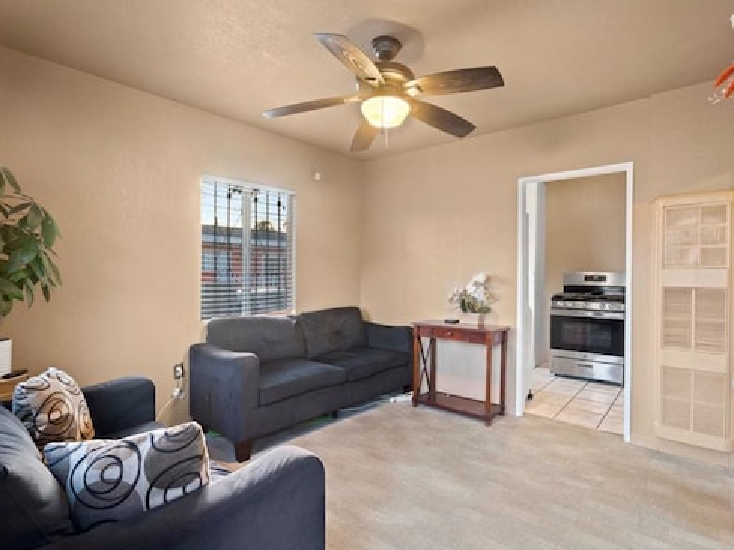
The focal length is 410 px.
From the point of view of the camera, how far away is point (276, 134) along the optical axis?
400 centimetres

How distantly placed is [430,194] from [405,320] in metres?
1.41

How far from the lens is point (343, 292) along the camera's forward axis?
475 centimetres

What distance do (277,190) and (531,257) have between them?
8.47ft

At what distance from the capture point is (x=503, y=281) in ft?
12.1

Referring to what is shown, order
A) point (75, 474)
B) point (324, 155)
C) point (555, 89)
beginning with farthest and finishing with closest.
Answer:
1. point (324, 155)
2. point (555, 89)
3. point (75, 474)

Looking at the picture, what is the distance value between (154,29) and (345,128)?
1728 mm

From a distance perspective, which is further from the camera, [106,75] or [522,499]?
[106,75]

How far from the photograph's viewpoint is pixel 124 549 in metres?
1.03

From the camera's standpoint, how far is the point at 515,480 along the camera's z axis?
245 centimetres

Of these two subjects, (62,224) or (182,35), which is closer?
(182,35)

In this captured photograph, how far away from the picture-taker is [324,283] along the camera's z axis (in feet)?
14.9

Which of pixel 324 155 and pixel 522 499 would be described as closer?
pixel 522 499

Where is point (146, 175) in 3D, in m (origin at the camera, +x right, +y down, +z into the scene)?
(-1.62, -0.75, 3.22)

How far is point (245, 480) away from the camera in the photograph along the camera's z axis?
1.28m

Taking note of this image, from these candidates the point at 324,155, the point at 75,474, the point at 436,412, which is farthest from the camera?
the point at 324,155

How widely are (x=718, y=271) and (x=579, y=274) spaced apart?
257 cm

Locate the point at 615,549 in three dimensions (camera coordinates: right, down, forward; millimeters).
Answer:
(1167, 1282, 1791)

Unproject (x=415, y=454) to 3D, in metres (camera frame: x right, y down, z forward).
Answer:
(0.36, 1.27, 2.84)

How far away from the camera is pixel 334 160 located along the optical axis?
15.1 ft

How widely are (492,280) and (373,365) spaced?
138 cm

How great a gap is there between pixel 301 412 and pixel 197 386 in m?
0.83

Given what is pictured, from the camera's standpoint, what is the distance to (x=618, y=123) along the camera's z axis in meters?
3.02
